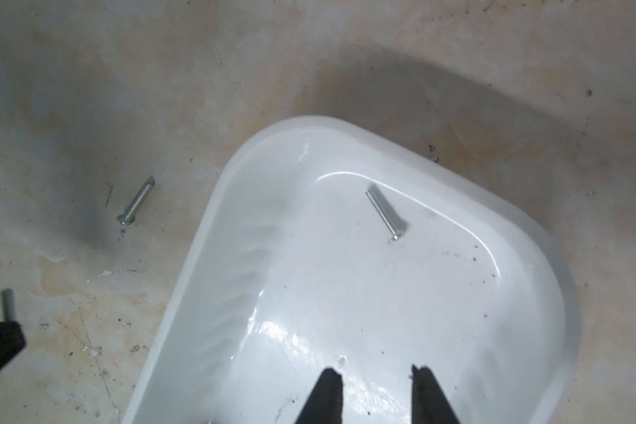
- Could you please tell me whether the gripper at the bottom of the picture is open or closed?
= It is open.
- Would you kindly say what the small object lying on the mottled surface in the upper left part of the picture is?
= It is a silver metal screw.
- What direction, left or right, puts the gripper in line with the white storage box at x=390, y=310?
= right
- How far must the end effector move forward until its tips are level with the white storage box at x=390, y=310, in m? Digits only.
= 0.086
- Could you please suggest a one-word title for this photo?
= Tray
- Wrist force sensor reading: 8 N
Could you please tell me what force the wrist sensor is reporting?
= The wrist force sensor is reporting 8 N.
